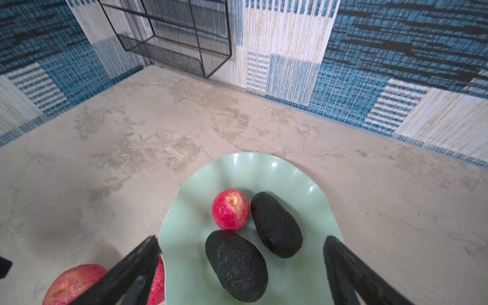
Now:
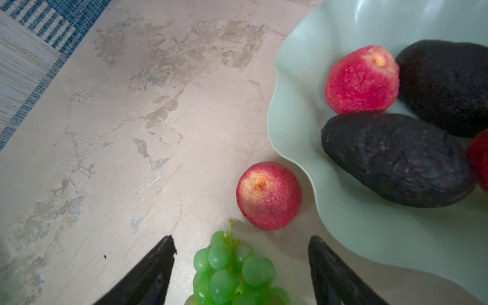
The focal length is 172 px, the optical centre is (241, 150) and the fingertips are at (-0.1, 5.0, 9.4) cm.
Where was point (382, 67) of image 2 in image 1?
[234, 205]
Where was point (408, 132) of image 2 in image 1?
[237, 253]
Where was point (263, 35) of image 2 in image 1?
[198, 153]
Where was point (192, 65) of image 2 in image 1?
[144, 159]
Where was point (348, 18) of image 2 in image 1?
[233, 168]
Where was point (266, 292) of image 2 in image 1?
out of view
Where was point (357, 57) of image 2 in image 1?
[224, 196]
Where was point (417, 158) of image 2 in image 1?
[236, 270]
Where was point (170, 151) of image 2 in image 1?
[99, 226]
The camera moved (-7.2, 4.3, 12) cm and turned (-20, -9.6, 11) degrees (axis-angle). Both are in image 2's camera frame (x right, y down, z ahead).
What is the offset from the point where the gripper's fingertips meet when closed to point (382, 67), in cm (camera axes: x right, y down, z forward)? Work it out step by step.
In image 1: (234, 205)
Lens distortion: small
Without the rotation = (234, 205) rotated by (20, 9.6, -11) degrees = (267, 141)
Parallax in x = 267 − 382 = -115 px
Pixels from centre = 267 − 241 = 26 px
Depth = (focal length × move right − pixels from centre × move ahead) ÷ parallax = (172 × (-7.2) − 26 × 12) ÷ (-115) = (-1238.4 − 312) ÷ (-115) = -1550.4 ÷ (-115) = 13.5 cm
Right of the camera ≈ 11.2 cm
Down from the camera ≈ -6.1 cm
Offset = (right, down, depth) − fingertips = (11.2, -6.1, 13.5) − (-0.1, 5.0, 9.4) = (11.3, -11.1, 4.1) cm
Is that point where the fingertips would close? no
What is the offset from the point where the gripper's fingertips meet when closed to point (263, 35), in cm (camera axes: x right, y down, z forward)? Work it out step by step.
In image 1: (198, 153)
Lens distortion: small, but non-square pixels can throw off triangulation
Estimated depth ≈ 24.8 cm
Right of the camera ≈ 3.2 cm
Down from the camera ≈ -15.6 cm
Offset = (right, down, depth) − fingertips = (3.2, -15.6, 24.8) − (-0.1, 5.0, 9.4) = (3.3, -20.6, 15.4) cm
Is that point where the fingertips would close? no
